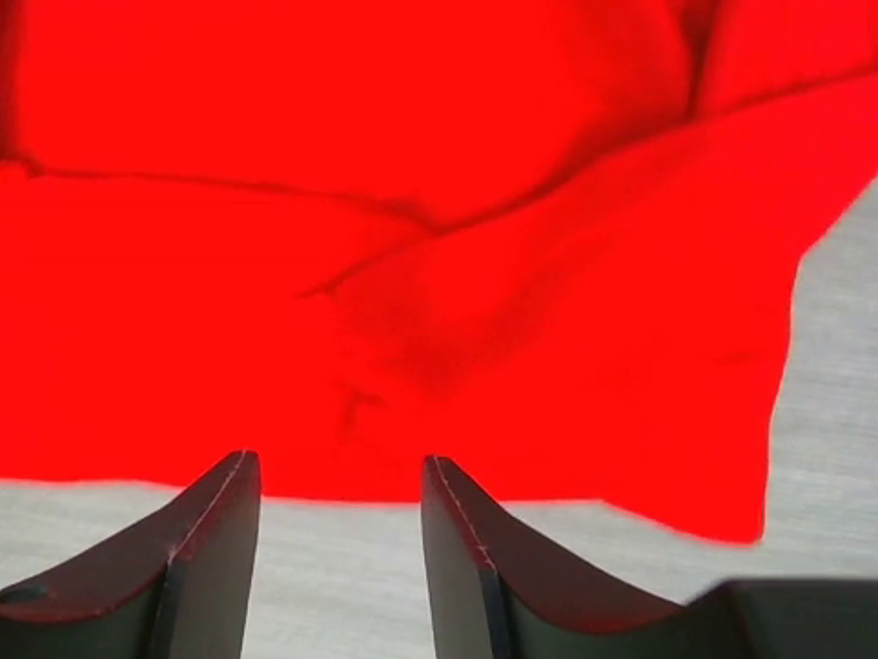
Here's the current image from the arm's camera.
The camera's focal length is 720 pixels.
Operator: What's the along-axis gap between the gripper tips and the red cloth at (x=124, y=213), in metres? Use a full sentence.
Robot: Ignoring sideways offset, the red cloth at (x=124, y=213) is ahead of the fingertips along the approach axis by 0.107 metres.
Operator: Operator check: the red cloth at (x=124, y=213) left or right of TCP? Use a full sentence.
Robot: Horizontally, the red cloth at (x=124, y=213) is offset from the gripper to the left.
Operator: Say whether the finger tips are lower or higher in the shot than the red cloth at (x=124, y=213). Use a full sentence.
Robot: The finger tips are lower in the shot.
